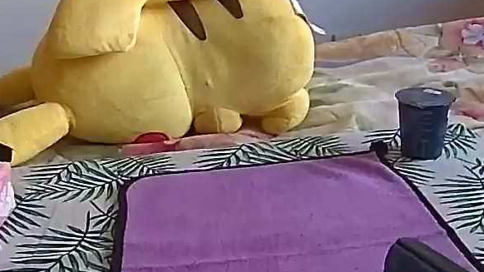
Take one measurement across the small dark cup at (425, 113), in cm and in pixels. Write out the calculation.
Actual span ≈ 8.2 cm
Edge pixels: (424, 87), (428, 160)
Apparent span = √((428 - 424)² + (160 - 87)²) = 73 px
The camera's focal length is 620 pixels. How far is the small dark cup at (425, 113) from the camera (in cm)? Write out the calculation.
Depth = focal length · actual span / apparent span = 620 · 8.2 / 73 = 69.6 cm
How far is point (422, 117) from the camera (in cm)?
64.4
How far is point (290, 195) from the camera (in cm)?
59.7
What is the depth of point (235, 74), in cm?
82.7
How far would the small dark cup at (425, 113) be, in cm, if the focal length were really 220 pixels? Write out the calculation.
Depth = focal length · actual span / apparent span = 220 · 8.2 / 73 = 24.7 cm
